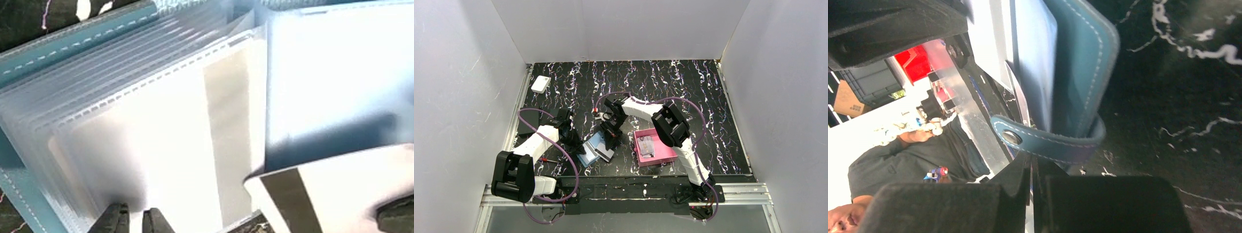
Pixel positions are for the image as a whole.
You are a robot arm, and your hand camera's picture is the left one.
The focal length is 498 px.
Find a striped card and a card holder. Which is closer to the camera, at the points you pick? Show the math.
Striped card: pixel (340, 198), depth ≈ 18.0 cm
Card holder: pixel (351, 48), depth ≈ 12.8 cm
Compare the depths: 12.8 < 18.0
Answer: card holder
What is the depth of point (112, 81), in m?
0.12
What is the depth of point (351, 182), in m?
0.17
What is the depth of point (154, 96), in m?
0.12
